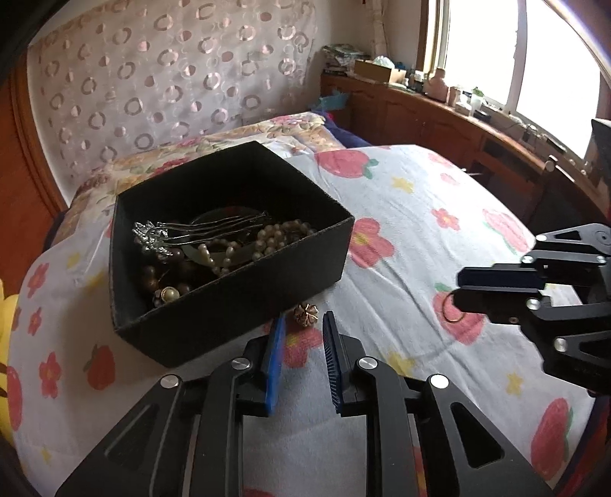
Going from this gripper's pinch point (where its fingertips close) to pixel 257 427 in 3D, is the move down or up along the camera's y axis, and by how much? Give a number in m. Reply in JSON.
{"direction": "down", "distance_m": 0.052}

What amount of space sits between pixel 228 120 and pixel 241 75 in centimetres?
40.1

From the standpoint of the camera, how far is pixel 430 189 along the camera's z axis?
24.3cm

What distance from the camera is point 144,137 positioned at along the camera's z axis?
4.310ft

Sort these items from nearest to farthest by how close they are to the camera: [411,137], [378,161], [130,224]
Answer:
[130,224] < [378,161] < [411,137]

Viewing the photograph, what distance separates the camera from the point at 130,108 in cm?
108.0

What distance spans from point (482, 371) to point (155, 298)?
0.703 feet

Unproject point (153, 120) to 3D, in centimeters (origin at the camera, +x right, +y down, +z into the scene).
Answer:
(-114.0, -105.3, 126.2)

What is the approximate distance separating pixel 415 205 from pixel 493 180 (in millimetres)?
1115

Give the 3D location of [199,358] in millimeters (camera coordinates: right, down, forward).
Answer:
(-63, 58, 120)

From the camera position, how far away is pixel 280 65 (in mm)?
1392

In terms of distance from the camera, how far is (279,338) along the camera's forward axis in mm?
99

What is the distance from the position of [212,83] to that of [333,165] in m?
1.765

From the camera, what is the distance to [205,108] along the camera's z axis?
1.430 meters

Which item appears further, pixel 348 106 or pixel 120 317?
pixel 348 106

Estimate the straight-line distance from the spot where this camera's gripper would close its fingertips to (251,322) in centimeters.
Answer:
3.0

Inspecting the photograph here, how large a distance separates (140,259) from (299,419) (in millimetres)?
148

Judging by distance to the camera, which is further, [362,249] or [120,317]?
[362,249]

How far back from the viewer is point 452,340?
129 millimetres

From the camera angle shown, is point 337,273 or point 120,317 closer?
point 120,317

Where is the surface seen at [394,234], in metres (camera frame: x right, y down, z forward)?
(0.076, -0.022, 0.190)

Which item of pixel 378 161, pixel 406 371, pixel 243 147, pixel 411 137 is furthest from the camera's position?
pixel 411 137

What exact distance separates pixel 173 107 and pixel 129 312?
6.224 ft

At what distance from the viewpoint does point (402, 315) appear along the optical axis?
0.142 m

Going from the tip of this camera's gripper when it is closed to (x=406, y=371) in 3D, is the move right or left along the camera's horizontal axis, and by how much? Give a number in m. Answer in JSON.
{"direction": "right", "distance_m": 0.059}

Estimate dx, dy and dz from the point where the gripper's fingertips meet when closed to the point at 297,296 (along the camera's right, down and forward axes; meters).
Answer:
(-0.004, -0.014, 0.006)

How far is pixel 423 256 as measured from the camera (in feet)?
0.574
